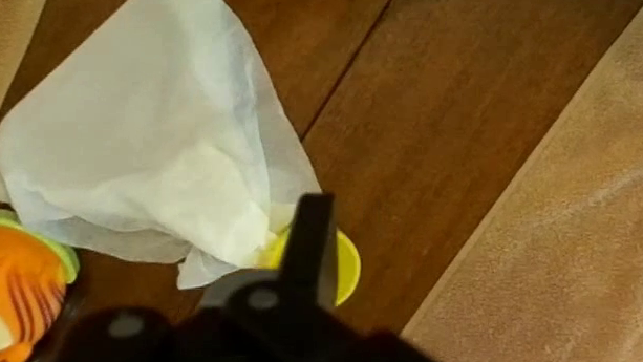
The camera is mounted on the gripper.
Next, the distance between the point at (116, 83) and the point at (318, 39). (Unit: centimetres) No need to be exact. Roughly 13 centimetres.
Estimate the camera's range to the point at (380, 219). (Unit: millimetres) Roughly 535 millimetres from the viewpoint.
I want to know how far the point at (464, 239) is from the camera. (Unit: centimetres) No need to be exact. It's roughly 54 centimetres from the lens.
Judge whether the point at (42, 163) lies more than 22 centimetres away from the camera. Yes
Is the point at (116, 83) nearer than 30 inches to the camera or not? Yes
